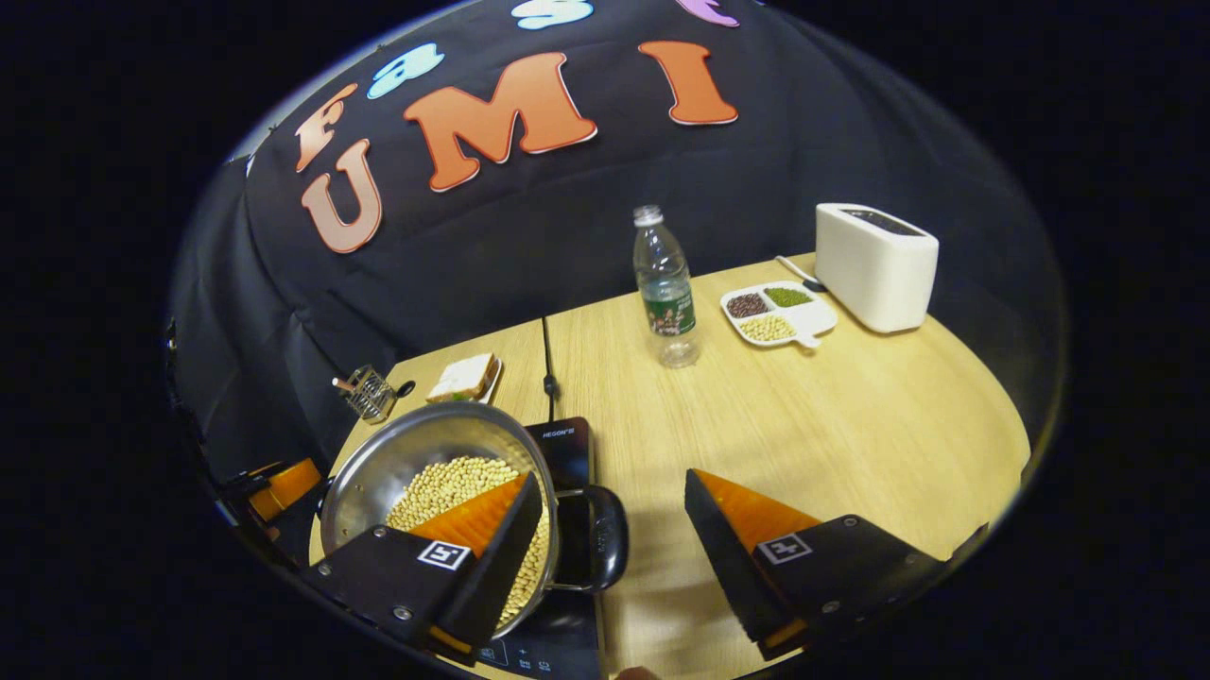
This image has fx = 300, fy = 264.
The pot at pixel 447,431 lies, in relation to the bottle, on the left side of it in the image.
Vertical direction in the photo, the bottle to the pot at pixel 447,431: down.
